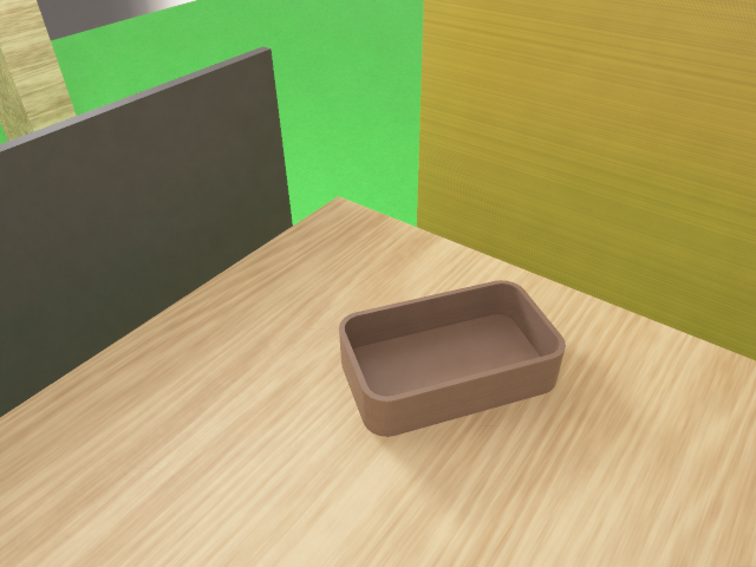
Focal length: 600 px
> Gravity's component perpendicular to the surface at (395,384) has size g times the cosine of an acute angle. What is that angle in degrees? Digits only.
0
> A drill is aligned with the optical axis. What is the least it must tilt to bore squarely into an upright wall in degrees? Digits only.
39
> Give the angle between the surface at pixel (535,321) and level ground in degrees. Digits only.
89
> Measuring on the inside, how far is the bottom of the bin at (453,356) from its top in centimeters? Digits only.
5.3
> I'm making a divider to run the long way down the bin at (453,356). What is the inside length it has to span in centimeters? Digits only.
22.9
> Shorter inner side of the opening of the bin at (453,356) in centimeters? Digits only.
13.2
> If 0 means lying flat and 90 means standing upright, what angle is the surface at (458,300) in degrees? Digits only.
90
